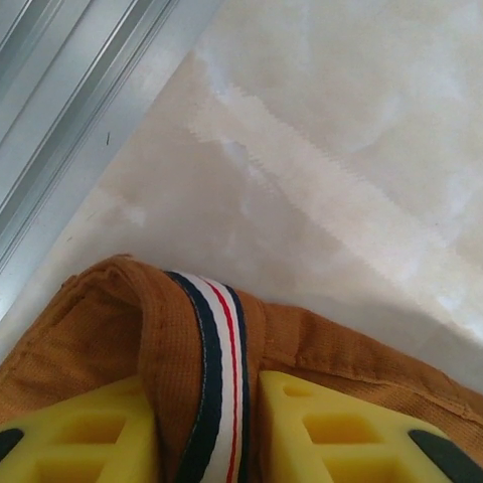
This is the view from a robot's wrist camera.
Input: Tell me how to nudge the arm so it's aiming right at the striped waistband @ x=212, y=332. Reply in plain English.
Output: Adjust 0.001 m to the left and 0.024 m up.
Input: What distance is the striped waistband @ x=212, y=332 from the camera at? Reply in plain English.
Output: Somewhere near 0.076 m.
